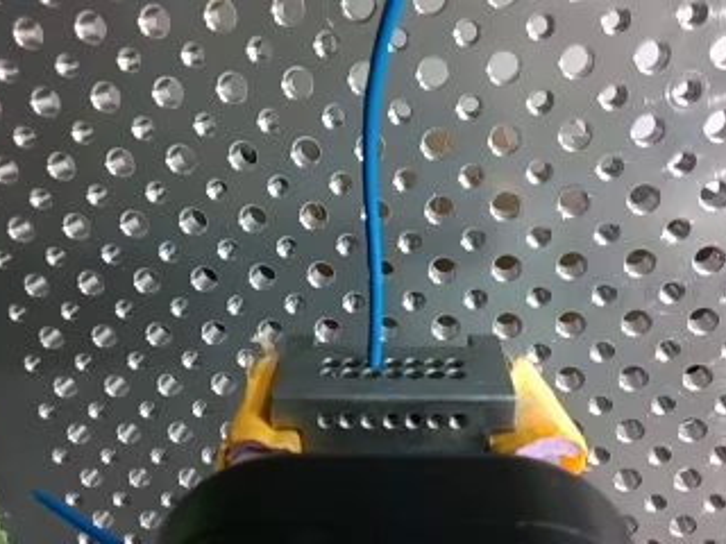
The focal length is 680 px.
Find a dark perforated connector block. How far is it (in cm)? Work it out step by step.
Position in the image: (427, 404)
Endpoints: (273, 396), (513, 393)
Size in pixels = √((513 - 273)² + (396 - 393)²) = 240 px
Physical size ≈ 4.0 cm
Distance from the camera = focal length × physical size / size in pixels = 680 × 4.0 / 240 = 11.3 cm
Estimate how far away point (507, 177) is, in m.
0.206
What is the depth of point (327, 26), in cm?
19.5
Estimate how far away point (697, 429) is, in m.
0.233
